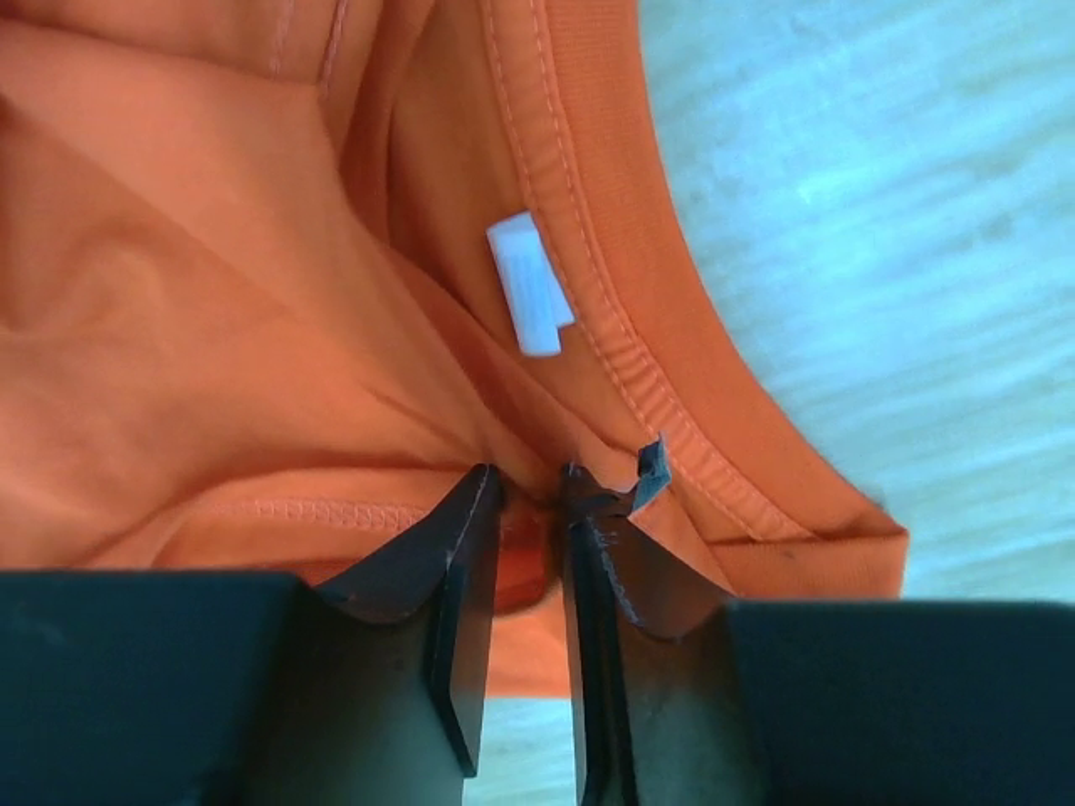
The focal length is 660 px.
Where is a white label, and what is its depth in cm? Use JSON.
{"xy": [540, 306], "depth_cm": 13.5}
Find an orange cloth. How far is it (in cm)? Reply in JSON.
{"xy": [259, 353], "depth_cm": 14.3}
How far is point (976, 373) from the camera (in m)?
0.146
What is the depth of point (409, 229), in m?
0.133
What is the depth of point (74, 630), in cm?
3.3
